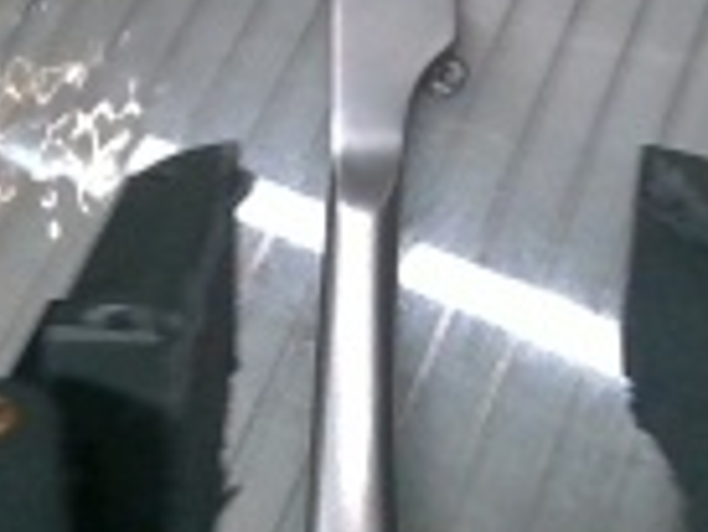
- how far the surface at (478, 296) from the surface at (379, 43)
a: 4.6 centimetres
b: 2.4 centimetres
c: 9.0 centimetres
- a: 4.6 centimetres
- What's the distance to the surface at (121, 142) from the camera position?
a: 18.5 centimetres
b: 31.6 centimetres
- a: 18.5 centimetres
- depth of the surface at (478, 296)
a: 17.5 centimetres
b: 38.3 centimetres
- a: 17.5 centimetres
- How far off is the surface at (276, 131) from whoever took this picture?
a: 6.8 centimetres
b: 30.3 centimetres
c: 11.2 centimetres
d: 18.4 centimetres
- d: 18.4 centimetres
